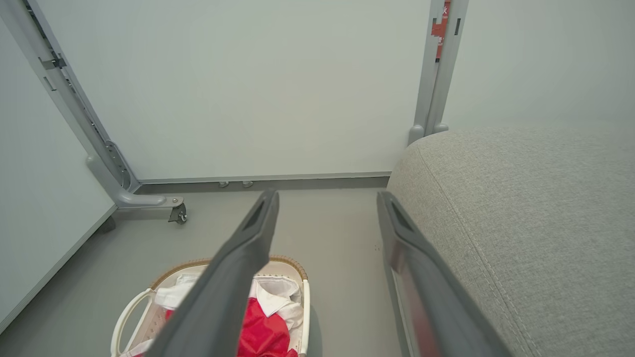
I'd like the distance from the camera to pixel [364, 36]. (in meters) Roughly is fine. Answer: Roughly 0.59 meters from the viewpoint.
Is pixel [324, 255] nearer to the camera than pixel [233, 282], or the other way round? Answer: Closer: pixel [233, 282]
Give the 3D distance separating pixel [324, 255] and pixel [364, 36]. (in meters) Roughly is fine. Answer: Straight line: 0.55 meters.
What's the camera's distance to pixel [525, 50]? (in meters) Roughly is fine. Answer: 0.58 meters, roughly.
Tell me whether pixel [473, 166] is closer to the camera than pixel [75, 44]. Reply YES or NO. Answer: YES
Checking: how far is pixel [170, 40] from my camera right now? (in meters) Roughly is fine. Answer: 0.61 meters.
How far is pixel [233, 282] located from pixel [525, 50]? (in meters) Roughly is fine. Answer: approx 0.81 meters
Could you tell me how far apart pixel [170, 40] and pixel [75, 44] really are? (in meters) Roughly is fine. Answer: 0.26 meters or so.
